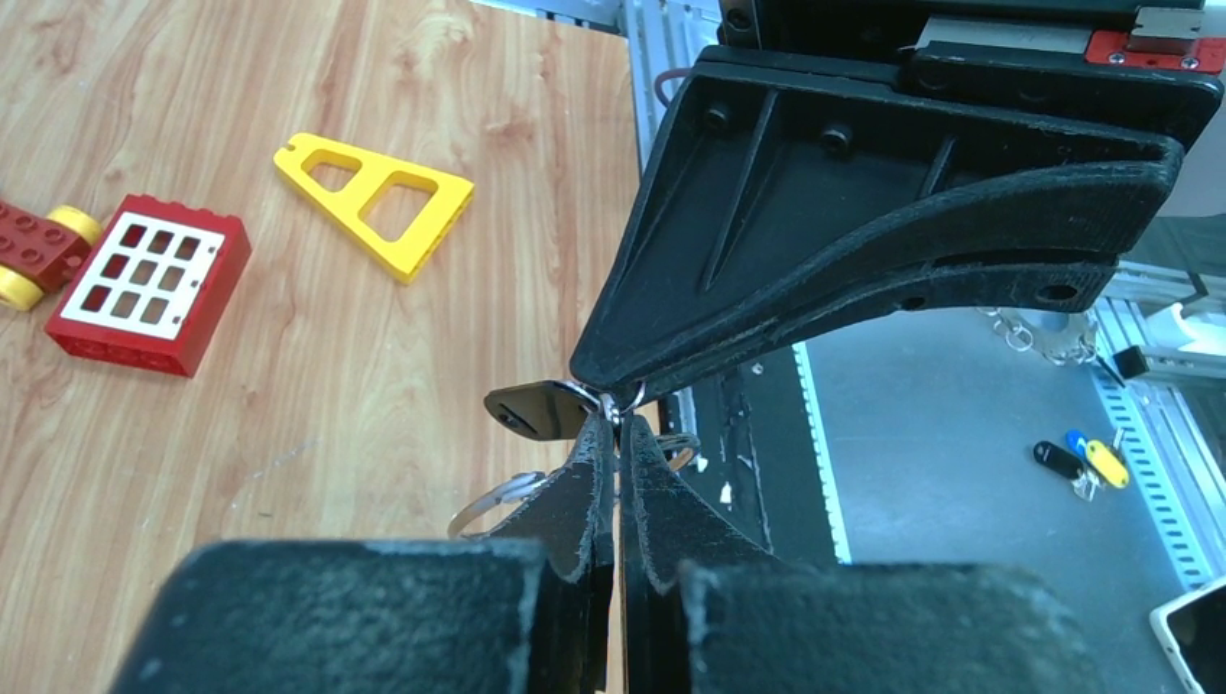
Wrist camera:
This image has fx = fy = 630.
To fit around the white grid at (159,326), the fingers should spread 5.9 cm.
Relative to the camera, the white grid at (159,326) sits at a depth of 34.1 cm.
